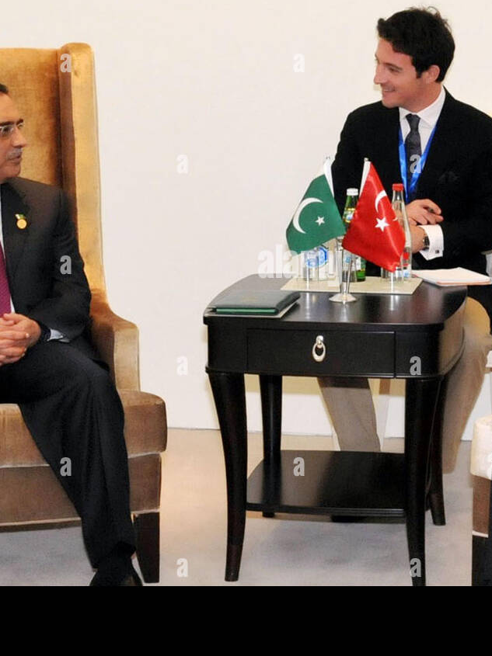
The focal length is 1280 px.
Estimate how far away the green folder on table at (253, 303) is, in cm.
333.2
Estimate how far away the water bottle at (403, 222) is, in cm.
373.4
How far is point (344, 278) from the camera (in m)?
3.56
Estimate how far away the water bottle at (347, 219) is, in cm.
381.1
